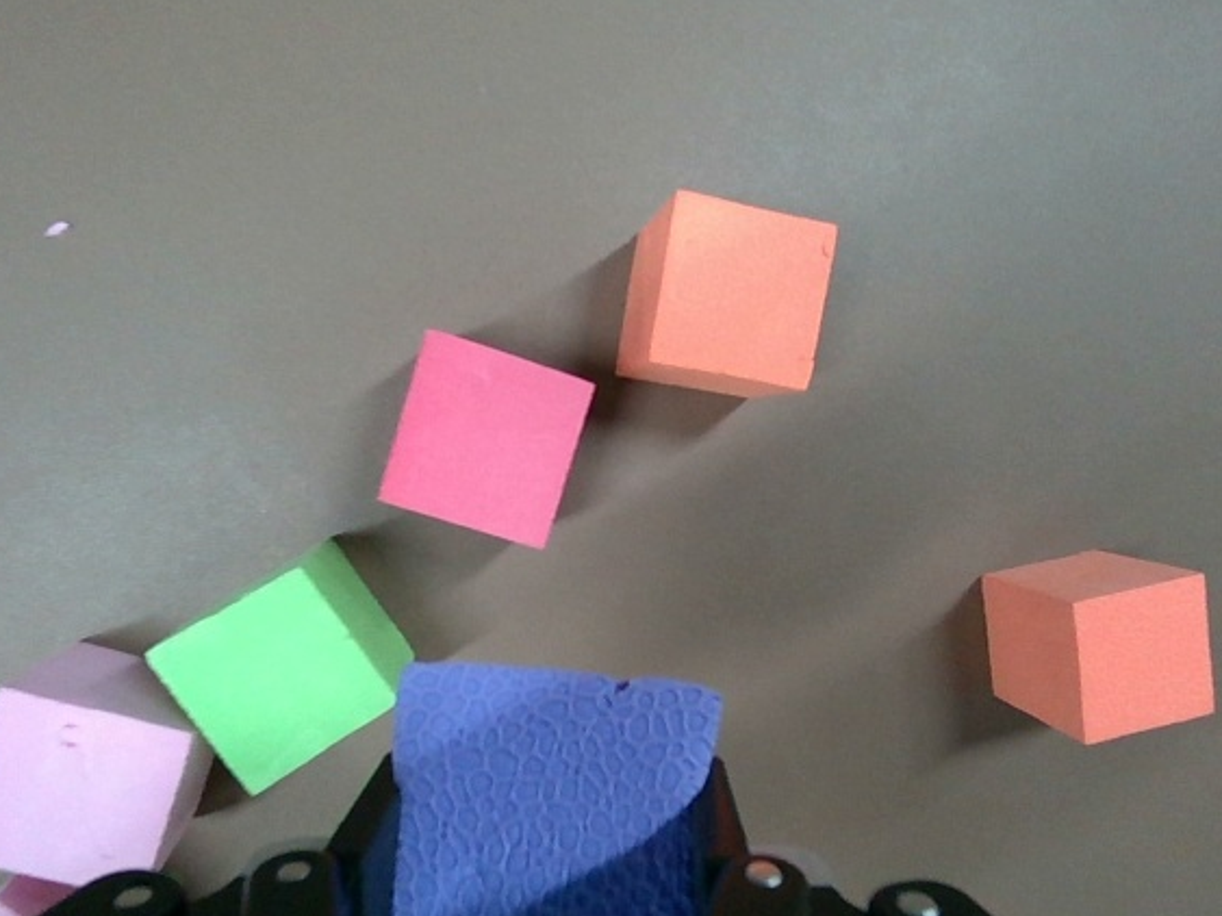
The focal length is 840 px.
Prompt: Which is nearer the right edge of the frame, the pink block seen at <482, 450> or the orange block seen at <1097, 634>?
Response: the orange block

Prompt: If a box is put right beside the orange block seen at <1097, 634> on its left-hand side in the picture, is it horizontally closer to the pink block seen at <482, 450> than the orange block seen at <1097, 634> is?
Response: yes

